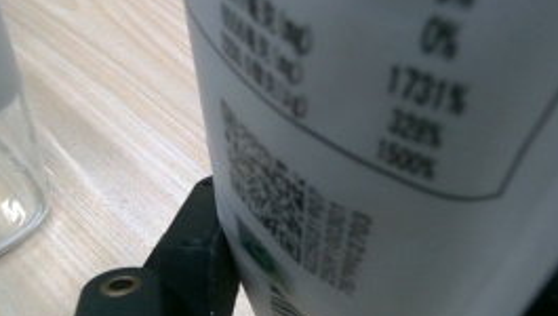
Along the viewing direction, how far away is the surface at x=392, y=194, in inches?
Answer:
1.8 inches.
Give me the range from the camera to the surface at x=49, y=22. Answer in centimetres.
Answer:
27.5 centimetres.
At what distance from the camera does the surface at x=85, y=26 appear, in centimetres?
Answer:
28.0 centimetres.
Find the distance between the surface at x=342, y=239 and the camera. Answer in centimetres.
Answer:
5.5 centimetres.
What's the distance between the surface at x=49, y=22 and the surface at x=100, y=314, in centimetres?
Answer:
25.9 centimetres.
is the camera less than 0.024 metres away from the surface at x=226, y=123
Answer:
No.
